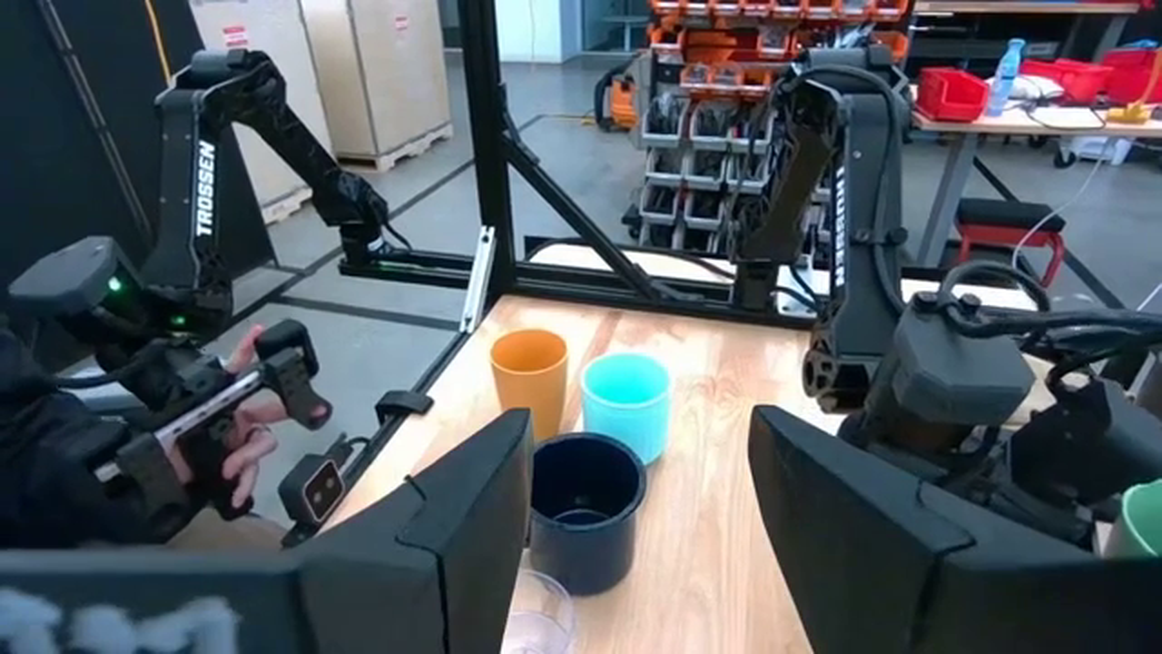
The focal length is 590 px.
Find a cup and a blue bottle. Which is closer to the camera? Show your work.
Cup: at (531, 353), depth ≈ 59.3 cm
Blue bottle: at (1010, 62), depth ≈ 195.7 cm
Compare the depths: 59.3 < 195.7
Closer: cup
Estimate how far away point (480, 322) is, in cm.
81.0
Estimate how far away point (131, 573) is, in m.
0.035
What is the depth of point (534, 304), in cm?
85.3
